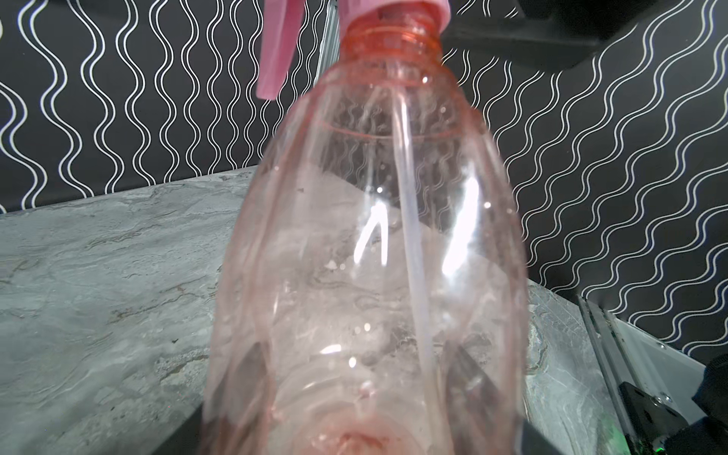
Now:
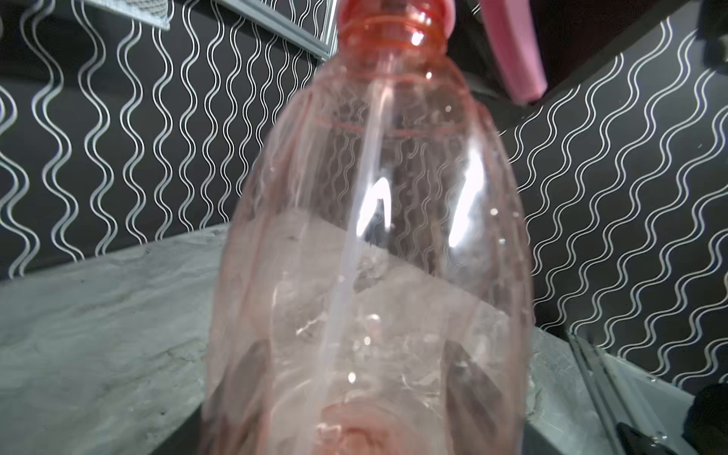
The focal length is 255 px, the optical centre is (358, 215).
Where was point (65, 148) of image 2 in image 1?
[60, 74]
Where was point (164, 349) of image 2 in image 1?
[174, 284]
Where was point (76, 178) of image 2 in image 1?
[76, 109]
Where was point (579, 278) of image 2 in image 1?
[600, 243]
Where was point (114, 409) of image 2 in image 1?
[128, 334]
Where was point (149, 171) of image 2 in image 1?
[152, 109]
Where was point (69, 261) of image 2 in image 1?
[79, 196]
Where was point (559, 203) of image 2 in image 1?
[589, 161]
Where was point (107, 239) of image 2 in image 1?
[115, 177]
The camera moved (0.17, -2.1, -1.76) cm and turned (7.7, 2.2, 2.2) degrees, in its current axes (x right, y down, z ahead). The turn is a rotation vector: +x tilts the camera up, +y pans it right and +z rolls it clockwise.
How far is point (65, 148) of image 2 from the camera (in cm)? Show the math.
Match in image 1: (60, 74)
Lens distortion: small, but non-square pixels can throw off triangulation
Estimated depth ≈ 31.5 cm
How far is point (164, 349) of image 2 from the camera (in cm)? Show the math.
Match in image 1: (174, 284)
Lens distortion: small, but non-square pixels can throw off triangulation
Estimated depth ≈ 27.6 cm
